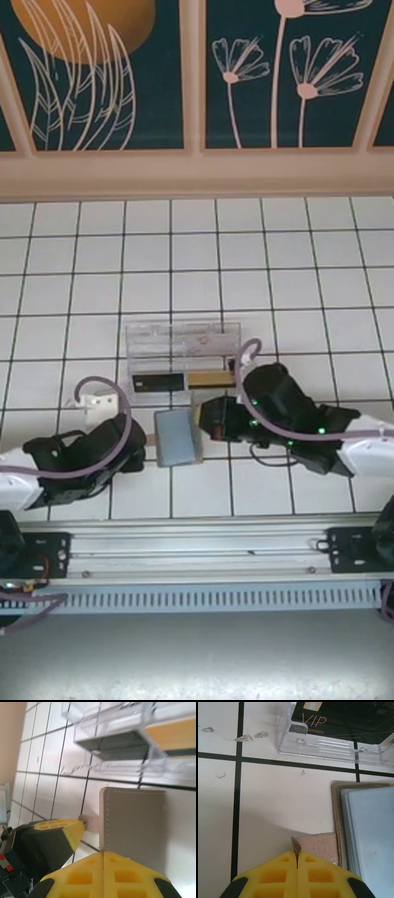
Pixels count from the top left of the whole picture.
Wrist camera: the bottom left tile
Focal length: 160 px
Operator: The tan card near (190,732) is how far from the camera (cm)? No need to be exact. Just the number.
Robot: 11
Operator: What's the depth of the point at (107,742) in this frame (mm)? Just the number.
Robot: 168
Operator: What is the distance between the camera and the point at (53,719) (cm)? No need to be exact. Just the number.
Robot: 38
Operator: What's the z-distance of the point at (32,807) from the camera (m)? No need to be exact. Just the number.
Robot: 0.42
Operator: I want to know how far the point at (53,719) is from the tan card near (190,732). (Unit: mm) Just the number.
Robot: 342
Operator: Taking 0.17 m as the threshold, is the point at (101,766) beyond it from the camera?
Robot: Yep.
